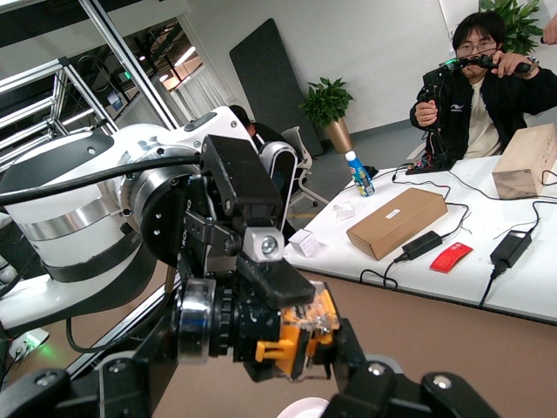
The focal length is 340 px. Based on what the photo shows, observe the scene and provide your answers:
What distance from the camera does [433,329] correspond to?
744 mm

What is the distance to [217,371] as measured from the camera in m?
0.97

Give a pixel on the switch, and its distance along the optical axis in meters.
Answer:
(300, 335), 0.124 meters

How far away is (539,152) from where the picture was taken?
37.12 inches

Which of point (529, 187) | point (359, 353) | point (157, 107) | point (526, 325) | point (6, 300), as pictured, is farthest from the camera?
point (157, 107)

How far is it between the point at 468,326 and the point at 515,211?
16.24 inches

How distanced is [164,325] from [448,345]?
720 mm

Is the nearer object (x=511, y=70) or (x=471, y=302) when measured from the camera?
(x=471, y=302)

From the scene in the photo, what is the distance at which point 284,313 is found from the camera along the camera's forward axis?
0.13 metres

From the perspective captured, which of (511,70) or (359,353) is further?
(511,70)

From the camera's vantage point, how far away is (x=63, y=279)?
0.27 metres

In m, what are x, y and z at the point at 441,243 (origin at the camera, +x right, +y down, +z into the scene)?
(0.462, 0.095, 0.962)

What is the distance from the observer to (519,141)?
40.89 inches

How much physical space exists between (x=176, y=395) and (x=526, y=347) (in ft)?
2.90

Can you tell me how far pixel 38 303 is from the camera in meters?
0.28

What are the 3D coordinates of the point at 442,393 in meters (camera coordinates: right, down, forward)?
(0.047, 0.053, 0.097)

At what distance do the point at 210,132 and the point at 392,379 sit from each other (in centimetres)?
20.1

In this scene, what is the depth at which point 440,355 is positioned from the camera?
26.92 inches
